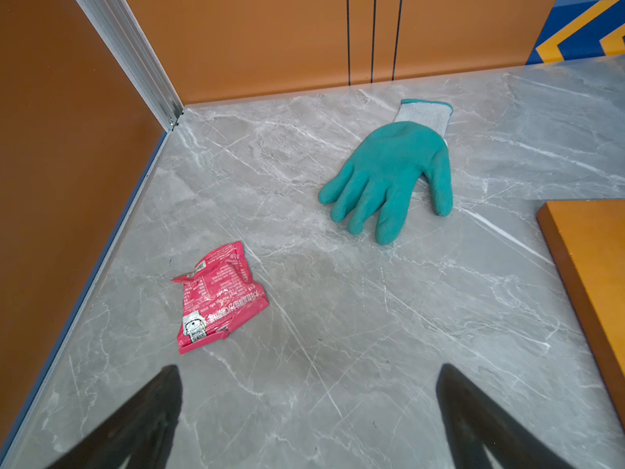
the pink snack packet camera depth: 10 in.
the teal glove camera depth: 12 in.
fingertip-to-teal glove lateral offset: 4 in right.
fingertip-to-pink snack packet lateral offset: 3 in left.
